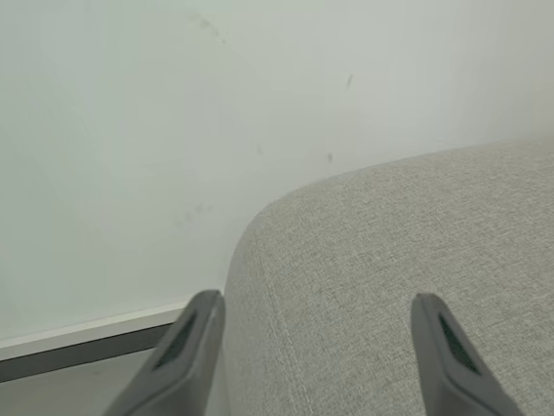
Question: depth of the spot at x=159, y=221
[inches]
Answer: Around 25.1 in.

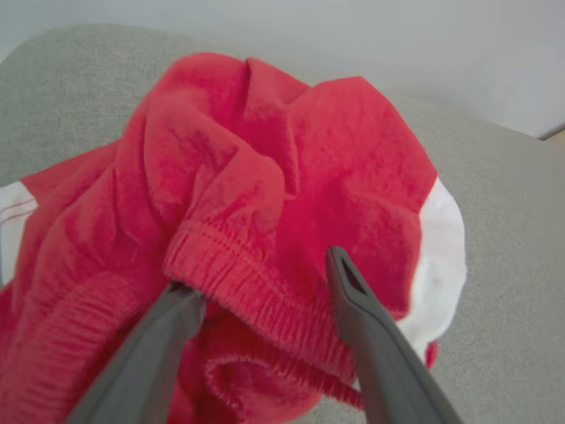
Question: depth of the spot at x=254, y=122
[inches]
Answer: Around 5.1 in.

